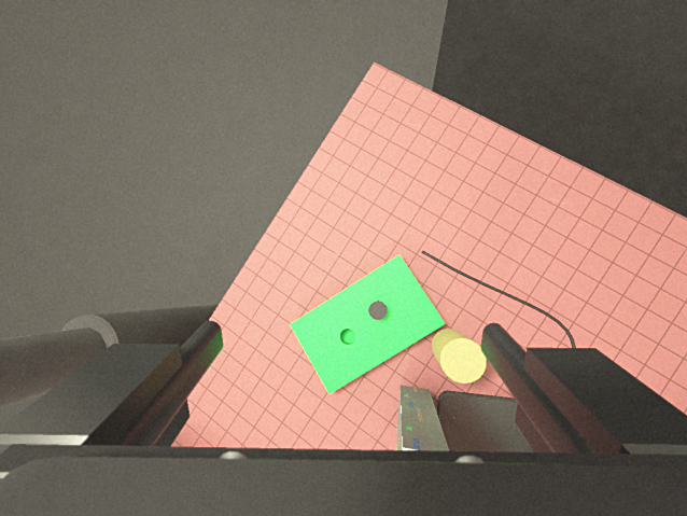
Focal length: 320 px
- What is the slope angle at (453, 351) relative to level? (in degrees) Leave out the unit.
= 0
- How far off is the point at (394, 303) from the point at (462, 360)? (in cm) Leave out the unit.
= 8.9
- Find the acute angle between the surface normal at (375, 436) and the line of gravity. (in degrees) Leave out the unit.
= 0
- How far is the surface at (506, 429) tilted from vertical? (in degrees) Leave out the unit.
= 90
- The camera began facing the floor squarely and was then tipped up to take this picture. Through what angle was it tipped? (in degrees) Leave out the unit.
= 11
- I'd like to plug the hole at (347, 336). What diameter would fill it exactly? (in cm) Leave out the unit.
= 1.7
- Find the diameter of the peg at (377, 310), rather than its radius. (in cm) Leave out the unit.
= 1.9
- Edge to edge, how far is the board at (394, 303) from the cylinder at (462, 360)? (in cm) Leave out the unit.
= 0.5
